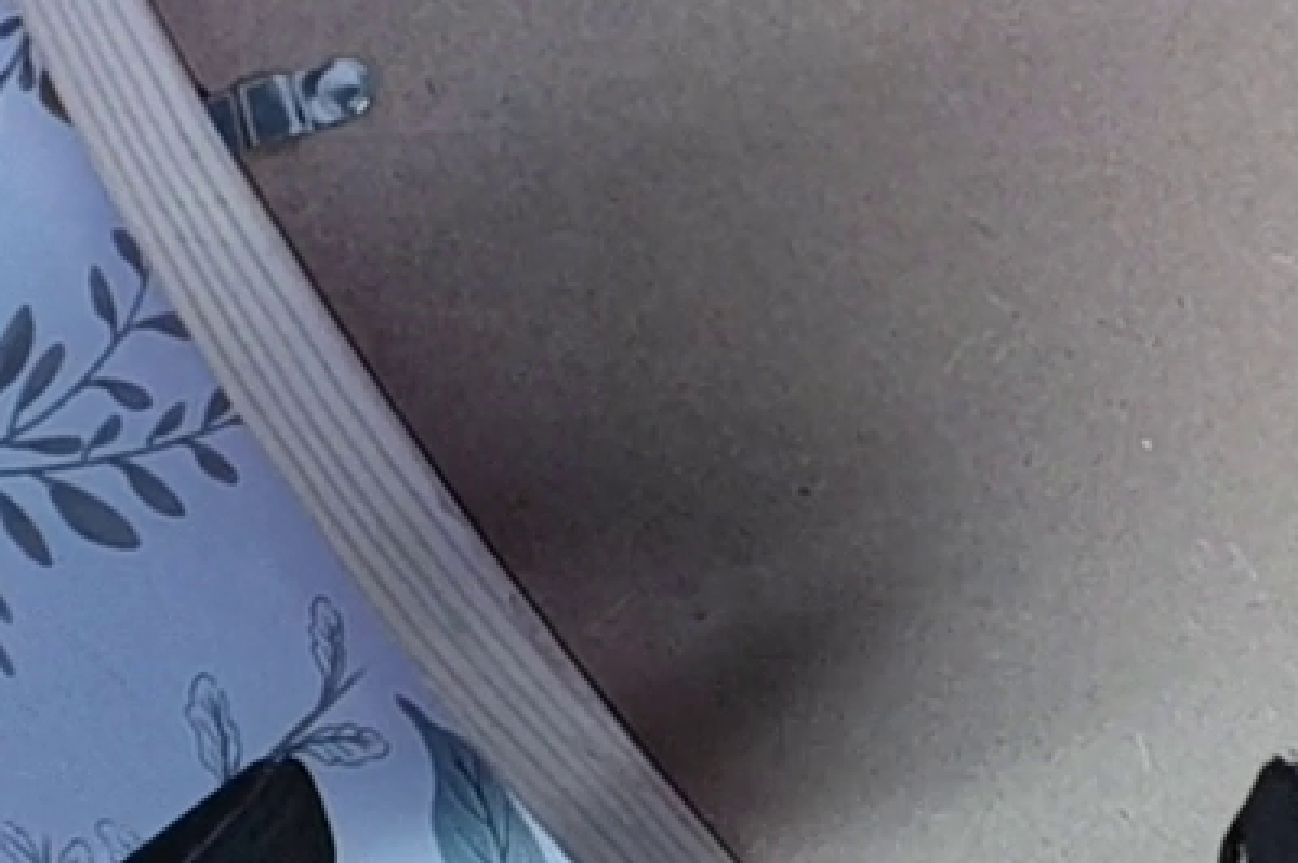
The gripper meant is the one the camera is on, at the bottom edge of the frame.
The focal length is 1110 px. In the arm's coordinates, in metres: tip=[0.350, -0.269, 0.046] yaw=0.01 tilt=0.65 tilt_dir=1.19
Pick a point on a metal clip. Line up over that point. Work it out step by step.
Metal clip: at (267, 108)
Where the gripper would land: (708, 746)
Offset right in the picture: about -0.055 m
Offset up in the picture: about 0.078 m
Picture right, in the arm's axes = (cos(yaw), sin(yaw)) = (cos(0.01), sin(0.01)) = (1.000, 0.010)
Picture up, in the arm's axes = (-sin(yaw), cos(yaw)) = (-0.010, 1.000)
Move = offset right * picture right + offset up * picture up = -0.055 * (1.000, 0.010) + 0.078 * (-0.010, 1.000) = (-0.056, 0.077) m
New position = tip + move = (0.350, -0.269) + (-0.056, 0.077) = (0.294, -0.192) m
Length of the move = sqrt((-0.056)^2 + 0.077^2) = 0.095 m
Lined up to begin with (within 0.02 m)? 0.095 >= 0.02, so no
